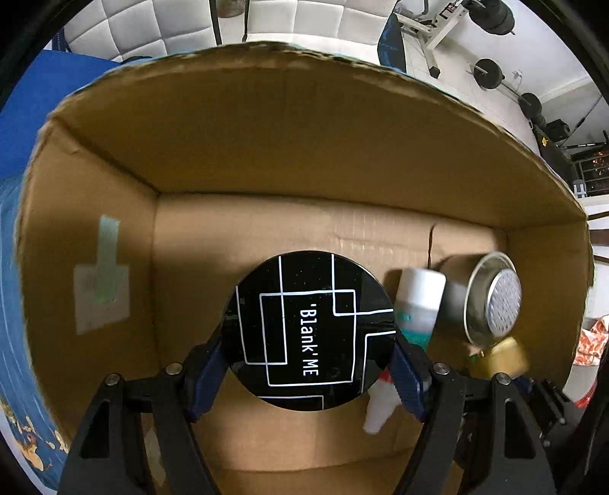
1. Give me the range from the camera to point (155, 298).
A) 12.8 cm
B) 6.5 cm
A
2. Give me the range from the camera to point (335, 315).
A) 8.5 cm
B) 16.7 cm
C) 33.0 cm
A
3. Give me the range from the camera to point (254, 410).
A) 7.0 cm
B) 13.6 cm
B
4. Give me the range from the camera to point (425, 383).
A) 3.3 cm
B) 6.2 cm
B
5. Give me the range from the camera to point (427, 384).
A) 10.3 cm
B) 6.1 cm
B
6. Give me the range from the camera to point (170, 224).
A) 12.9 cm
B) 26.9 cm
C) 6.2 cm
A
